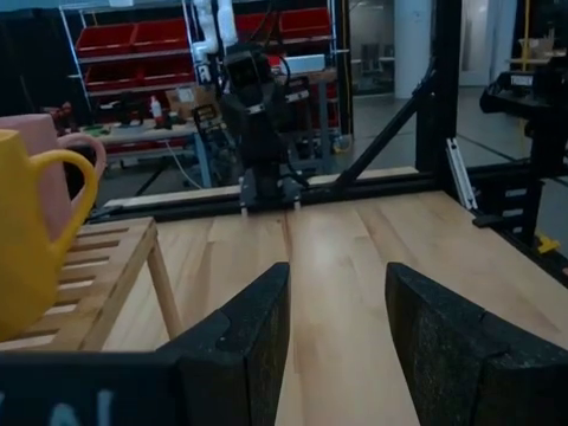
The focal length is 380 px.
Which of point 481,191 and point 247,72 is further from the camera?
point 481,191

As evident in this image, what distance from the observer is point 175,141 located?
3.694 meters

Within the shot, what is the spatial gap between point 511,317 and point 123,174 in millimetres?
4195

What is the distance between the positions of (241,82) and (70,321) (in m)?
0.463

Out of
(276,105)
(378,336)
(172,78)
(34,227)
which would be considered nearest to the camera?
(34,227)

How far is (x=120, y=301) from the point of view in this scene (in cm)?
25.3

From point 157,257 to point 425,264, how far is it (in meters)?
0.364

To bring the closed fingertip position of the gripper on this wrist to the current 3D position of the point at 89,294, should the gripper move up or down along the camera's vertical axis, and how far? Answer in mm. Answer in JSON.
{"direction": "down", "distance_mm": 30}

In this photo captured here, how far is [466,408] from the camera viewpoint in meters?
0.063

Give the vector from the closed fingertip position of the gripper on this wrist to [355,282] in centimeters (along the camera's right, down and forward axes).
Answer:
(8.0, 7.4, 40.6)

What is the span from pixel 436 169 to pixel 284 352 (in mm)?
777

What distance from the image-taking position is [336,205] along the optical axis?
77.4 cm

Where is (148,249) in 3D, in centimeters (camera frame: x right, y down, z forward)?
(-11.2, 3.0, 32.5)

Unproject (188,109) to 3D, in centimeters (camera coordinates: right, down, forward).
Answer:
(-74.4, -81.5, 307.7)

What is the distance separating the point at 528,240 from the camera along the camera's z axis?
800 mm

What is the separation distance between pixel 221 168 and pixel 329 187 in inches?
104.23

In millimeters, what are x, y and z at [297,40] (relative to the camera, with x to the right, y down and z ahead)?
(132, -1604, 3571)

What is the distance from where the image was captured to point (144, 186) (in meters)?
3.733

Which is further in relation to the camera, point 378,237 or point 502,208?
point 502,208

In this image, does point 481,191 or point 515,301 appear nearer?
point 515,301

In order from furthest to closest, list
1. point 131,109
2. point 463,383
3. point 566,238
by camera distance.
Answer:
1. point 131,109
2. point 566,238
3. point 463,383

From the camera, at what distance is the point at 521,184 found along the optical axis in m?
0.776

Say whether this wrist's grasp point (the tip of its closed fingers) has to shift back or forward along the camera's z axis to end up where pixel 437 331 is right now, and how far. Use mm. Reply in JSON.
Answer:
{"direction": "back", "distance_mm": 36}

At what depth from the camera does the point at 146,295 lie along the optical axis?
21.49 inches

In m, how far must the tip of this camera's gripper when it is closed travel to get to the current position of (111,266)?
0.213

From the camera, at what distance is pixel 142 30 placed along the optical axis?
3.668 m

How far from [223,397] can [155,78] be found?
4042 millimetres
